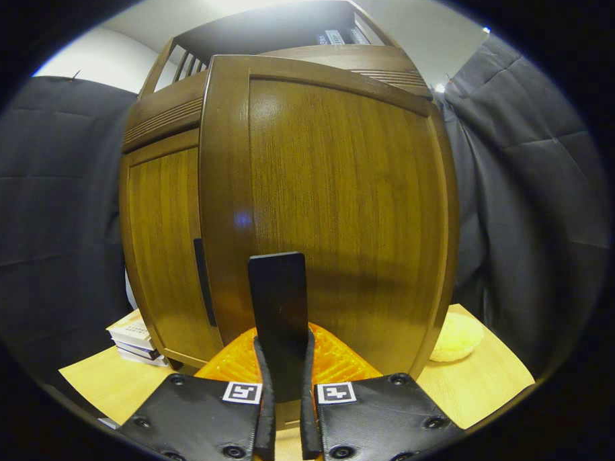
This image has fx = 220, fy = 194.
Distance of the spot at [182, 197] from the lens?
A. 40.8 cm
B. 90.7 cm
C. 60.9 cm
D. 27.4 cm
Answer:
D
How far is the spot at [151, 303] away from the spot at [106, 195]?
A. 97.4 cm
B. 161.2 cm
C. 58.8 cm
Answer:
A
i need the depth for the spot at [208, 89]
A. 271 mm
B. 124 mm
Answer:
B
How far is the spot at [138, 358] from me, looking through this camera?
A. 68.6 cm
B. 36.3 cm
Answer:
B
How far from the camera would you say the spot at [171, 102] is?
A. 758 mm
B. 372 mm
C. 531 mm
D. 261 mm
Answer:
D
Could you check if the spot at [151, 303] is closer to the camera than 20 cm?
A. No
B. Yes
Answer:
A
